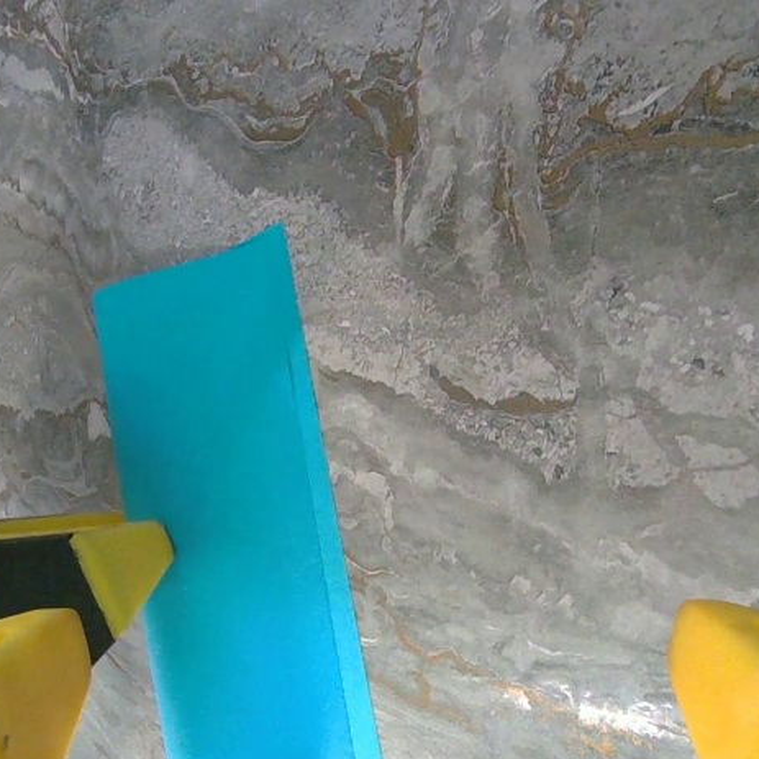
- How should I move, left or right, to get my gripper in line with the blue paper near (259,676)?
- Left.
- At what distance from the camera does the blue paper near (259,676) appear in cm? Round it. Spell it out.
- Twenty-two centimetres.
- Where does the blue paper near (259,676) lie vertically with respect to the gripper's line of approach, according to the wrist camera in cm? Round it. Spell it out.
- Down by eleven centimetres.
